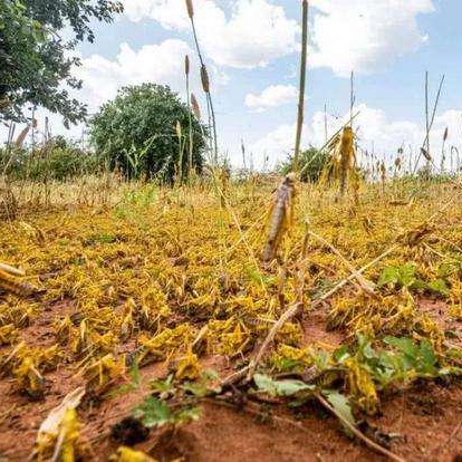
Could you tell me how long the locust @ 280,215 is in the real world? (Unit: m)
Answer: 0.064 meters
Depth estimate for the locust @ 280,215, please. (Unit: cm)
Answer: 31.8 centimeters
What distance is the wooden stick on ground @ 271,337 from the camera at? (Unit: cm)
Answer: 35.0 centimeters
